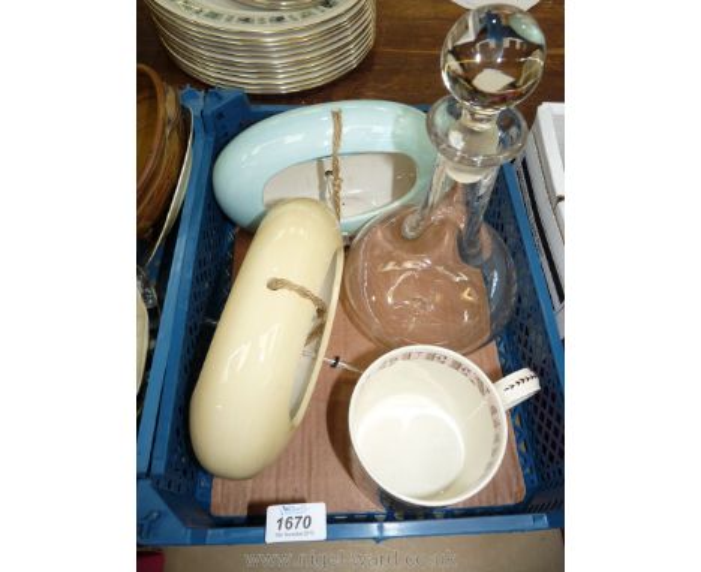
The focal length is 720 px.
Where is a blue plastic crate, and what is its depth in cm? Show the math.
Position in the image: (195, 331)
Edge pixels: (164, 322), (563, 439)
Size in the image = √((563 - 164)² + (439 - 322)²) = 416 px
Actual size ≈ 29.0 cm
Depth = focal length × actual size / size in the image = 720 × 29.0 / 416 = 50.2 cm
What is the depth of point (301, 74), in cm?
61.2
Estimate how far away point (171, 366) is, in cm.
46.9
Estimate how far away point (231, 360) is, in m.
0.431
